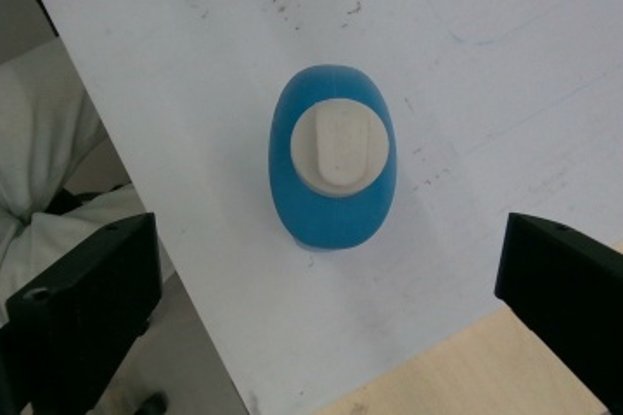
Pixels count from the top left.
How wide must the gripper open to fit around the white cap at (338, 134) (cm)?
3.2 centimetres

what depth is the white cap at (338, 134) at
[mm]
117 millimetres

